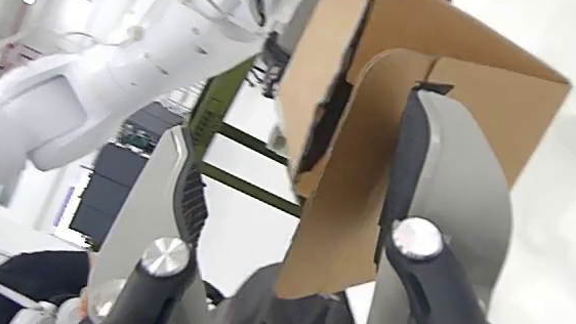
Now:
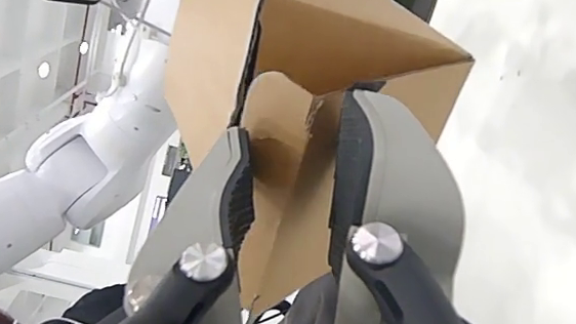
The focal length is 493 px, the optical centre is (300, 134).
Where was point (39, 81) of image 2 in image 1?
out of view
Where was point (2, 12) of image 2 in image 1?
out of view
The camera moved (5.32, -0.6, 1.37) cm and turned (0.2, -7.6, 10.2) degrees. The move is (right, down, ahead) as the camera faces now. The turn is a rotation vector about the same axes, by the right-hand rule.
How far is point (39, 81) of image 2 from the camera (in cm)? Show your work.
Same point in image 1: out of view, so can't triangulate
Estimated depth ≈ 588.0 cm
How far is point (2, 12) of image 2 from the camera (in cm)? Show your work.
Same point in image 1: out of view, so can't triangulate
Estimated depth ≈ 501.4 cm
